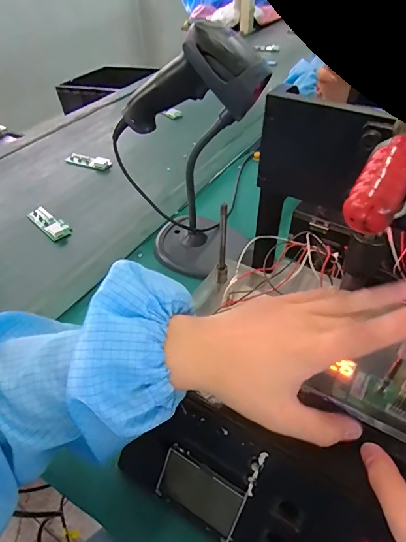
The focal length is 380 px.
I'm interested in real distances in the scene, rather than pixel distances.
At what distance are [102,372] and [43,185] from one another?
1.950 feet

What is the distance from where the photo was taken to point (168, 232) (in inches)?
23.27

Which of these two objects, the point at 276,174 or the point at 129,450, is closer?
the point at 276,174

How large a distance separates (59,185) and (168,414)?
59.2 centimetres

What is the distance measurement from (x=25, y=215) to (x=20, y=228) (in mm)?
33

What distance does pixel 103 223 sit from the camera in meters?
0.642

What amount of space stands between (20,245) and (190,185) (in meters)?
0.283

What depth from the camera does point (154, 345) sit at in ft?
0.791

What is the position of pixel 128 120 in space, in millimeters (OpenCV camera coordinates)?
(-90, -183, 467)

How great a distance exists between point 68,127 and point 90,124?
0.187 ft

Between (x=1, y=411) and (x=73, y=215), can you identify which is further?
(x=73, y=215)

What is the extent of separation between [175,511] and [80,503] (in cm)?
8.6

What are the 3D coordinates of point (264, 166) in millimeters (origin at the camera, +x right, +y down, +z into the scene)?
(49, -85, 310)

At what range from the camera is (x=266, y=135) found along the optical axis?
11.51 inches

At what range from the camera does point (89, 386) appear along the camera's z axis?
0.756ft

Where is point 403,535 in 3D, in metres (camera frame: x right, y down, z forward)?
(0.109, 0.144, 0.209)

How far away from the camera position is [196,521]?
32.3 cm

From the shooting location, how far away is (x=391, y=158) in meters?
0.181

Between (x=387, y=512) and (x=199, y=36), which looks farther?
(x=199, y=36)

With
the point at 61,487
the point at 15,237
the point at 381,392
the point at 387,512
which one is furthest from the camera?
the point at 15,237

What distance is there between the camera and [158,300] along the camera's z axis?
261mm

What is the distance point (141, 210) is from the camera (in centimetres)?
66.0

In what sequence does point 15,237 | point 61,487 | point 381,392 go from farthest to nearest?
point 15,237, point 61,487, point 381,392
